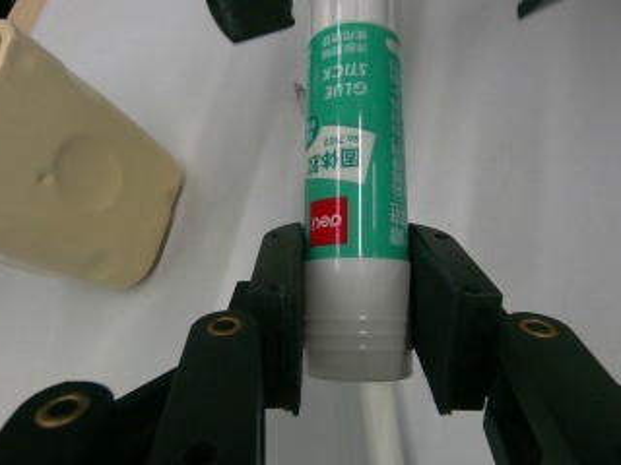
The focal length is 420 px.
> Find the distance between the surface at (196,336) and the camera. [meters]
0.066
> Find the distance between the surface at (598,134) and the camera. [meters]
0.176
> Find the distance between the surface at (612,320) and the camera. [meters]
0.153
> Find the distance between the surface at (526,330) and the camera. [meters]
0.067
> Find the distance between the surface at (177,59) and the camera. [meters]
0.288
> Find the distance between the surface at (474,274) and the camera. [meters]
0.075
